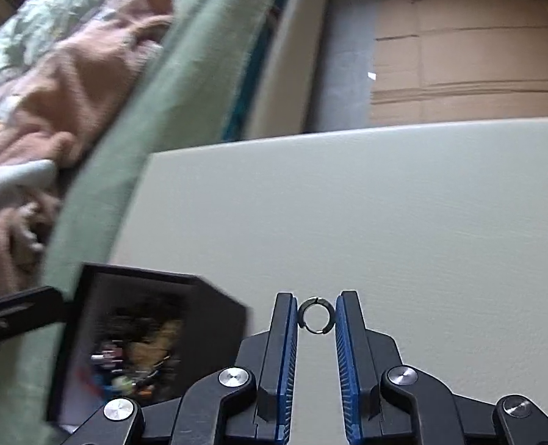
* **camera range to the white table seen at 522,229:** 0.188 m
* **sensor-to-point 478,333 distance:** 0.176 m
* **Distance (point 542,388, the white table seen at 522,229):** 0.094 m
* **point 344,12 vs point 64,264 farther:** point 344,12
